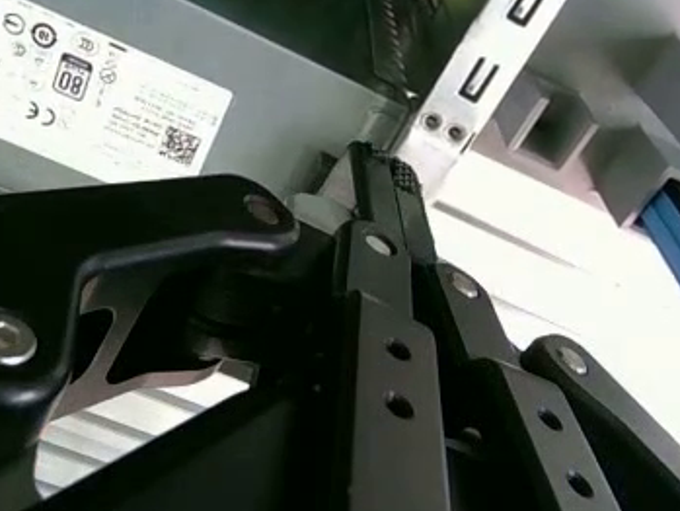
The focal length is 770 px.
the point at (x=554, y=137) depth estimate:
13.9 inches
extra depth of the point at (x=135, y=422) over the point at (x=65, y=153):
10.7 inches
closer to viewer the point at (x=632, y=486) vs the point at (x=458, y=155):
the point at (x=632, y=486)
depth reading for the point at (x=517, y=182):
15.9 inches
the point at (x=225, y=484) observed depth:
2.9 inches
